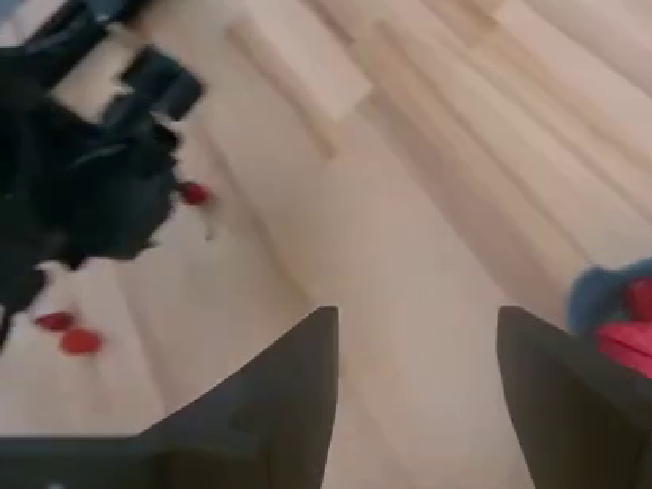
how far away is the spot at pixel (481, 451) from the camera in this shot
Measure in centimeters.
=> 28.5 centimeters.
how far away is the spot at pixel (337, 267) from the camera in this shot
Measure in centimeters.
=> 36.5 centimeters.
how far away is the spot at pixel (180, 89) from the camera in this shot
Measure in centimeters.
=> 32.4 centimeters.
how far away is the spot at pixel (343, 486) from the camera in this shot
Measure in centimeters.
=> 31.8 centimeters.
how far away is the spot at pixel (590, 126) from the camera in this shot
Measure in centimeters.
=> 30.7 centimeters.
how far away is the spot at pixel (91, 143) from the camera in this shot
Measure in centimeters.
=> 28.6 centimeters.
